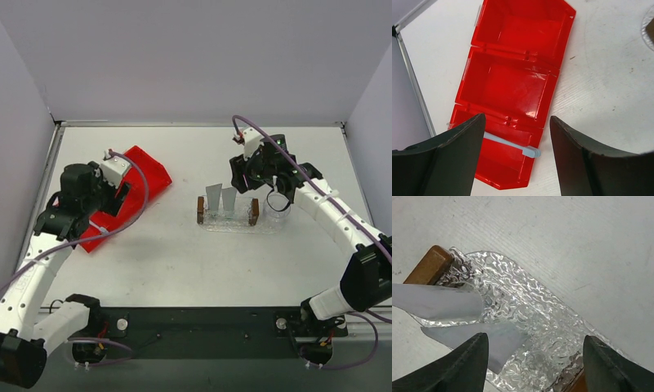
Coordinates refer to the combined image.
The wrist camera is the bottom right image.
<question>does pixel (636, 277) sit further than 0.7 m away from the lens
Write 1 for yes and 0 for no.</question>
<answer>0</answer>
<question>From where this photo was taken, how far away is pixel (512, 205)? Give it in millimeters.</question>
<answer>333 mm</answer>
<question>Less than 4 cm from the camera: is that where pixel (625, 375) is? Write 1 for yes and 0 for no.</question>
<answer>0</answer>
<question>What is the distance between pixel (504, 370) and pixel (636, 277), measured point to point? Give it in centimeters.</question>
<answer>18.4 cm</answer>
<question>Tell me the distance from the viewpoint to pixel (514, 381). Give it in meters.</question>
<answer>0.318 m</answer>
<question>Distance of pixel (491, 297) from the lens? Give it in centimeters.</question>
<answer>32.7 cm</answer>
